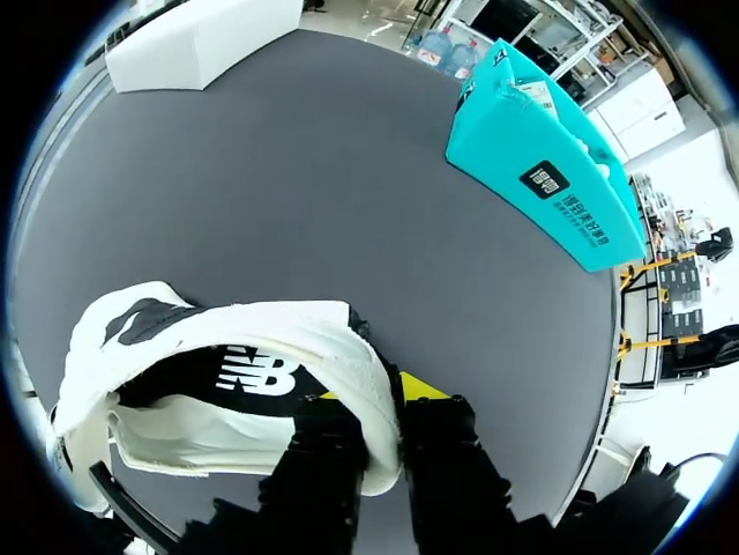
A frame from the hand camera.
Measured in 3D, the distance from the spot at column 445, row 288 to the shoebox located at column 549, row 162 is 0.213 metres.
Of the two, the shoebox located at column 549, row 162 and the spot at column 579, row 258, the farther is the spot at column 579, row 258.
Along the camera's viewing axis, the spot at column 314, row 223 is 0.229 metres out.
